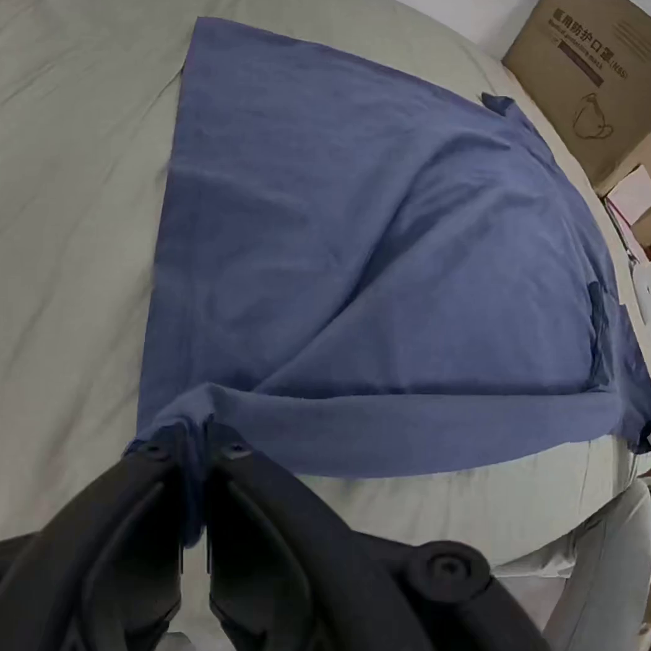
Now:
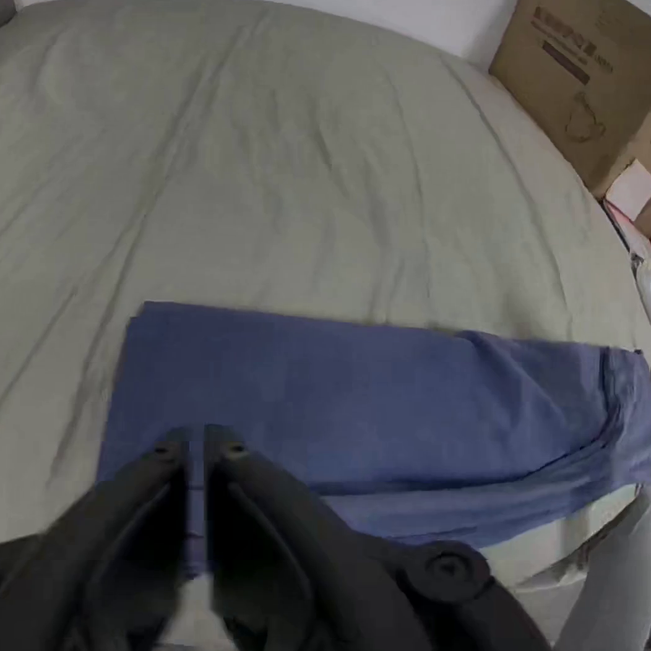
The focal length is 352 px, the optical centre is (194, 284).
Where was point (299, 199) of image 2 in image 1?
[315, 115]
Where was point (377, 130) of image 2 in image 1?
[394, 77]
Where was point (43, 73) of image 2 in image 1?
out of view
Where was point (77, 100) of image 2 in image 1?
[86, 12]
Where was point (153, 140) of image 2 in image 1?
[164, 47]
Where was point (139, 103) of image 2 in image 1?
[151, 18]
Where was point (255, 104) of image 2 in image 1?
[271, 33]
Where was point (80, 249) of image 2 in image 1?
[75, 131]
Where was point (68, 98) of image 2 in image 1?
[77, 9]
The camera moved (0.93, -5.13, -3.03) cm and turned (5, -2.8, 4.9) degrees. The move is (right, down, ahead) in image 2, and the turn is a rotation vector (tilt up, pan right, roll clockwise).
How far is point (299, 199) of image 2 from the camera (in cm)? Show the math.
In image 1: (315, 115)
Lens distortion: too large to triangulate
Depth ≈ 29.8 cm
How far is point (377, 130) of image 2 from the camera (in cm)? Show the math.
In image 1: (394, 77)
Lens distortion: too large to triangulate
Depth ≈ 37.9 cm
